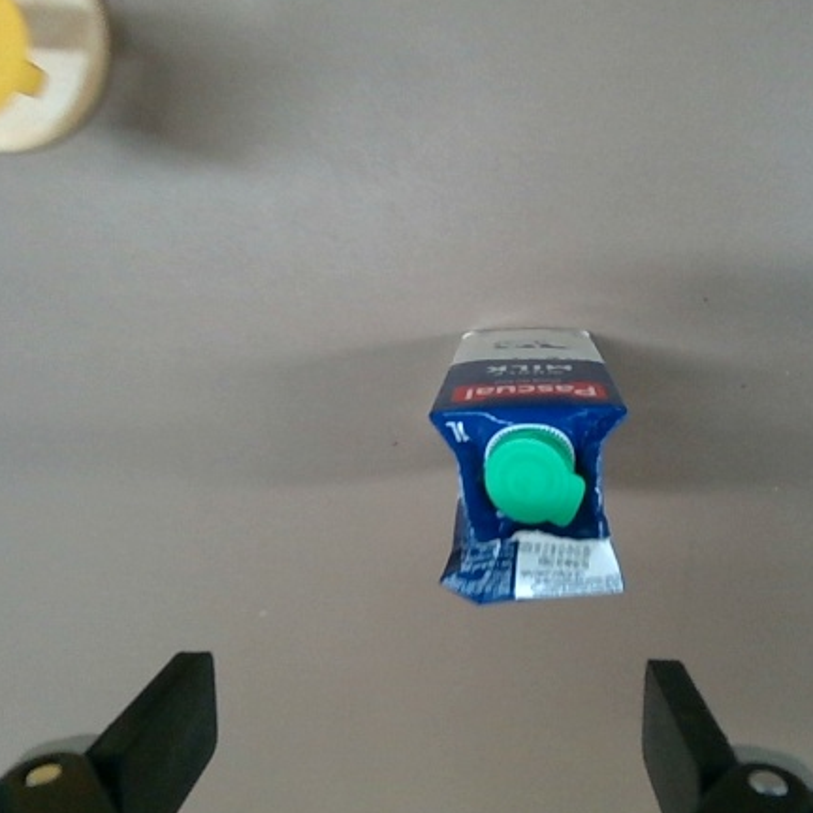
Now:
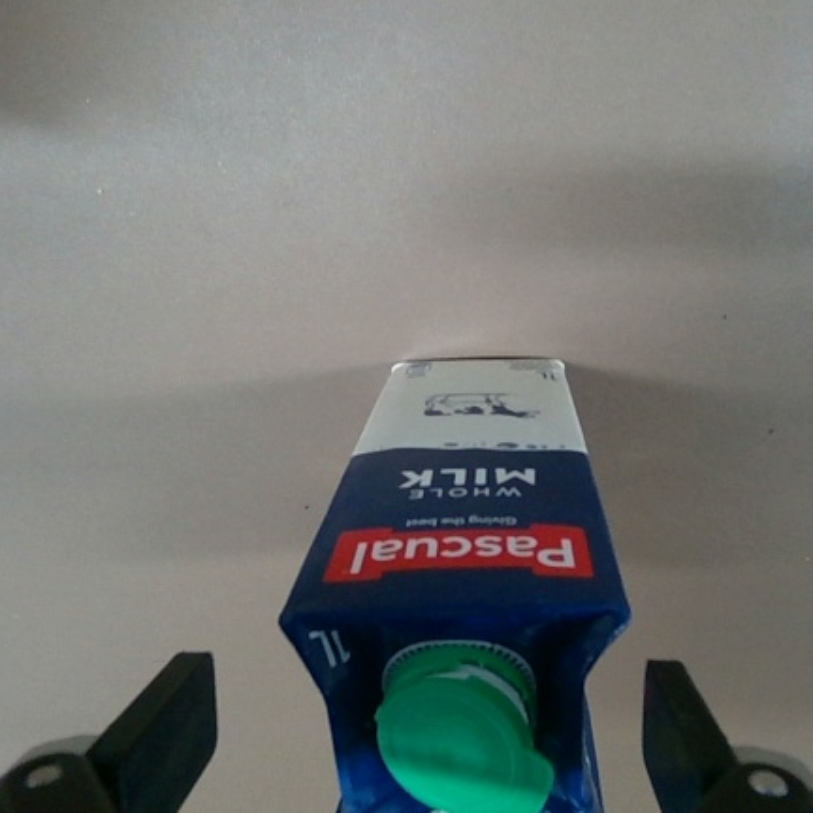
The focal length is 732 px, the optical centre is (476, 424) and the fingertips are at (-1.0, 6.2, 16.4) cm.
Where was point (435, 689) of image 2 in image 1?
[516, 447]
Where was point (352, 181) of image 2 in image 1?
[440, 201]
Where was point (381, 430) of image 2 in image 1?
[467, 354]
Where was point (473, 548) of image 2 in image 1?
[536, 389]
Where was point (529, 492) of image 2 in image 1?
[568, 372]
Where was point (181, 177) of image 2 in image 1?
[320, 198]
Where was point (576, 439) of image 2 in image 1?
[596, 359]
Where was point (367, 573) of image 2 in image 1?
[475, 398]
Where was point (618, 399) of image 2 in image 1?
[628, 365]
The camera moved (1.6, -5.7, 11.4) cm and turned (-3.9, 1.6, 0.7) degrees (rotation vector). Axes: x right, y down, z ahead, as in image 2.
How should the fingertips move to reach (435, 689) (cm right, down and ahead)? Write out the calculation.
Same point in image 1: (516, 447)
Lens distortion: small
With the camera's turn undone = (516, 447) rotated by (3.9, -1.6, -0.7) degrees = (495, 397)
Disparity in y = 397 - 689 = -292 px
Pixels from centre = 397 - 424 = -27 px
Depth = (focal length * move down - pixels from centre * move ahead) / disparity = (732 * (-5.7) - (-27) * 11.4) / (-292) = (-4172.4 - (-307.8)) / (-292) = -3864.6 / (-292) = 13.2 cm
Right of the camera = (x - centre x) * depth / focal length = (435 - 476) * 13.2 / 732 = -0.7 cm
Down from the camera = (y - centre y) * depth / focal length = (689 - 424) * 13.2 / 732 = 4.8 cm
Offset = (right, down, depth) - fingertips = (-0.7, 4.8, 13.2) - (-1.0, 6.2, 16.4) = (0.3, -1.4, -3.2) cm
Would the fingertips close on that exact spot? maybe
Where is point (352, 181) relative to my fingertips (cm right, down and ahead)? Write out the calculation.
Same point in image 1: (440, 201)
Lens distortion: small
With the camera's turn undone = (440, 201) rotated by (3.9, -1.6, -0.7) degrees = (415, 145)
Disparity in x = 415 - 352 = 63 px
Pixels from centre = 415 - 476 = -61 px
Depth = (focal length * move right - pixels from centre * move ahead) / disparity = (732 * 1.6 - (-61) * 11.4) / 63 = (1171.2 - (-695.4)) / 63 = 1866.6 / 63 = 29.6 cm
Right of the camera = (x - centre x) * depth / focal length = (352 - 476) * 29.6 / 732 = -5.0 cm
Down from the camera = (y - centre y) * depth / focal length = (181 - 424) * 29.6 / 732 = -9.8 cm
Offset = (right, down, depth) - fingertips = (-5.0, -9.8, 29.6) - (-1.0, 6.2, 16.4) = (-4.0, -16.0, 13.2) cm
Would the fingertips close on that exact spot? no
